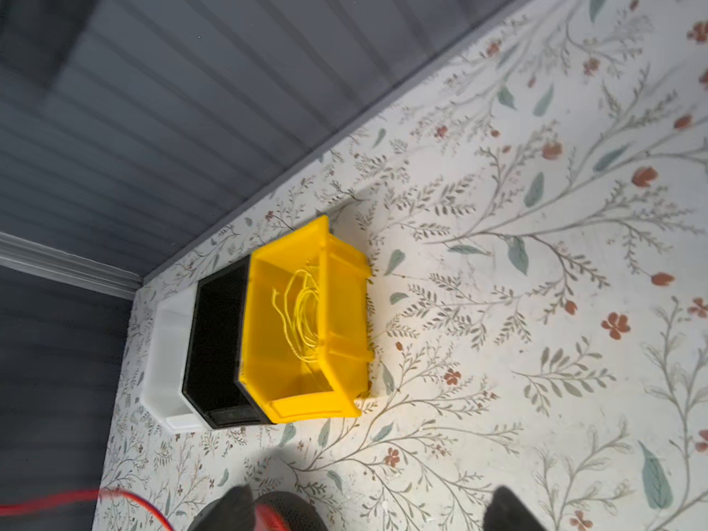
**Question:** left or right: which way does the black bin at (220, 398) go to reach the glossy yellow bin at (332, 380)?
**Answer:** right

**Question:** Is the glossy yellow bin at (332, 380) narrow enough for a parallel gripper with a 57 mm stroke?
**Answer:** no

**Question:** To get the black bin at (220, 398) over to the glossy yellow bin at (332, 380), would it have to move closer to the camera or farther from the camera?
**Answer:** closer

